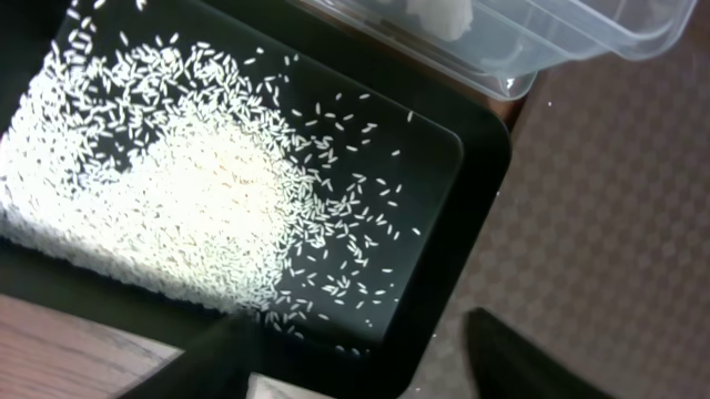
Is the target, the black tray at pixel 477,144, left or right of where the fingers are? right
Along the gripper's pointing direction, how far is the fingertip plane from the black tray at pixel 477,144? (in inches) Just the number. 6.1
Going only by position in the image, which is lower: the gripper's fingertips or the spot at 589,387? the spot at 589,387
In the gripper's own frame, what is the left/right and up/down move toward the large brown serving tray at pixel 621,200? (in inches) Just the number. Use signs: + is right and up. 7.9, -1.9
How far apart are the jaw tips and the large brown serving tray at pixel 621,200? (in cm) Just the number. 27.1
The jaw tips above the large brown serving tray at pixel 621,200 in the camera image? no
